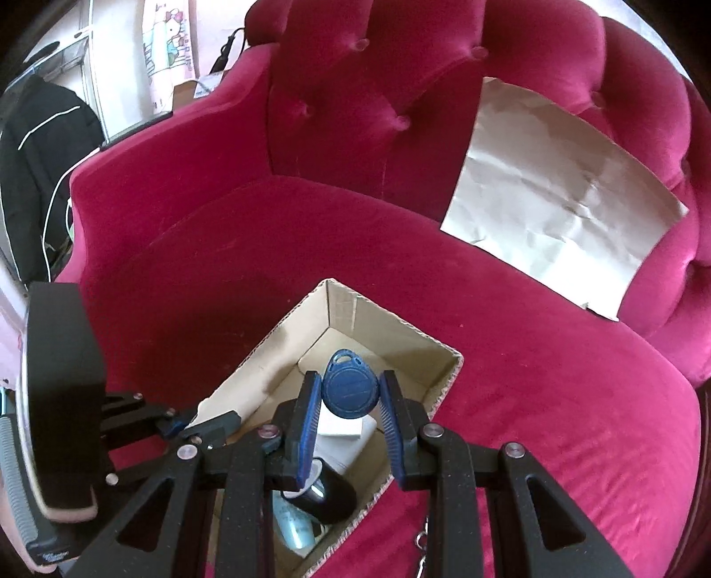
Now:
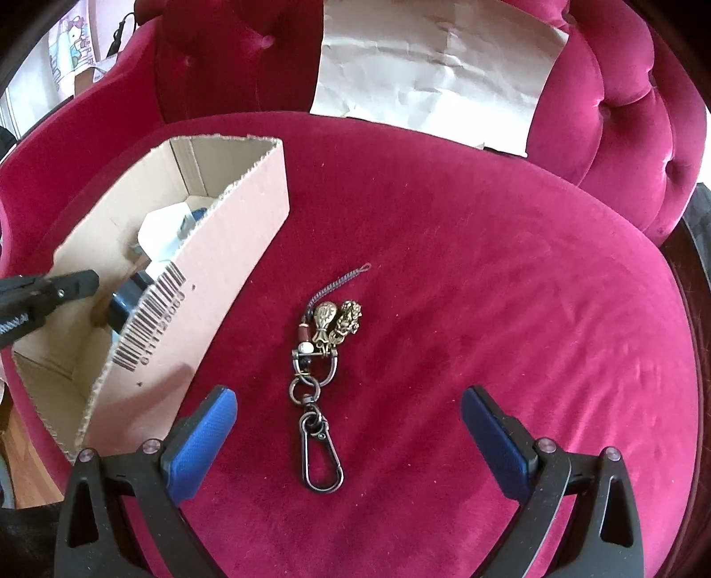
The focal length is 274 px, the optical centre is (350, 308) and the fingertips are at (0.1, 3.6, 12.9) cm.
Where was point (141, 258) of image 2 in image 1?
[278, 390]
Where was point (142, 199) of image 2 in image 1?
[290, 339]
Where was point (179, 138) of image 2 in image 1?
[342, 286]
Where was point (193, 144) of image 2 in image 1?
[359, 303]
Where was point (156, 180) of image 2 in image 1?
[304, 319]
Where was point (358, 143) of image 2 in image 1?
[490, 295]
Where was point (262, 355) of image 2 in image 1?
[399, 515]
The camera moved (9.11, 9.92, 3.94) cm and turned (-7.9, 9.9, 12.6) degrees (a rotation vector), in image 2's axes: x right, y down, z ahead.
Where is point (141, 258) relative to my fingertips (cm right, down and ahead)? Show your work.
In image 1: (278, 390)
Lens distortion: too large to triangulate
Estimated depth ≈ 18.2 cm
Right of the camera ≈ -18.0 cm
Down from the camera ≈ -4.4 cm
From the fingertips = (right, down, depth) − fingertips = (-18.0, -4.4, 18.2) − (0.1, 3.6, 12.9) = (-18.1, -8.0, 5.3) cm
Between the fingers? no
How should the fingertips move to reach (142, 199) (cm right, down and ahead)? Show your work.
In image 1: (290, 339)
Lens distortion: too large to triangulate
Estimated depth ≈ 16.3 cm
Right of the camera ≈ -17.0 cm
Down from the camera ≈ -9.0 cm
From the fingertips = (right, down, depth) − fingertips = (-17.0, -9.0, 16.3) − (0.1, 3.6, 12.9) = (-17.1, -12.6, 3.4) cm
Between the fingers? no
